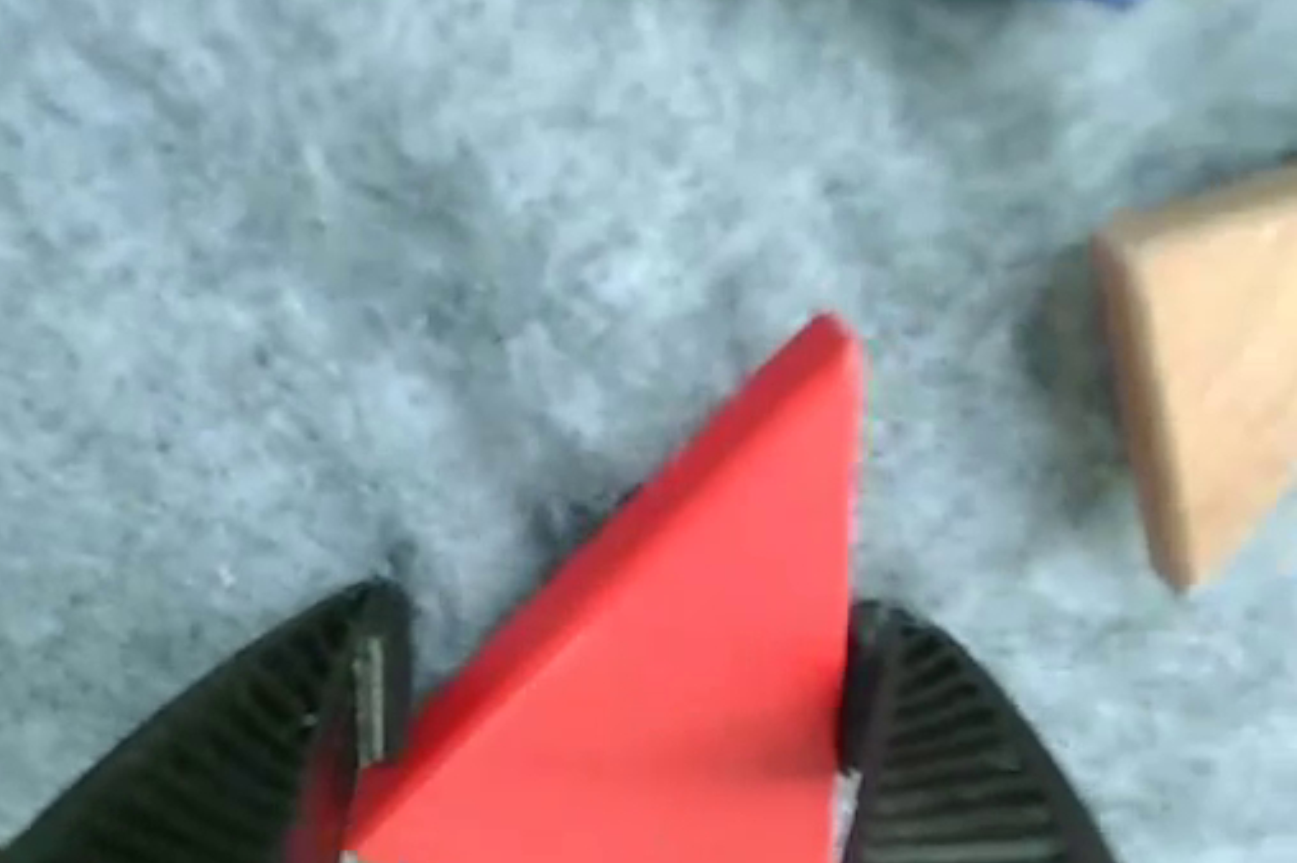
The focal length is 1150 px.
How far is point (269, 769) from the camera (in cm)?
9.3
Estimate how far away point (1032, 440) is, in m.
0.109
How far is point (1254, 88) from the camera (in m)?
0.094
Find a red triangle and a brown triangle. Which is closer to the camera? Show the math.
Red triangle: at (619, 777), depth ~ 12.0 cm
Brown triangle: at (1198, 271), depth ~ 9.4 cm
Depths: 9.4 < 12.0
Closer to the camera: brown triangle
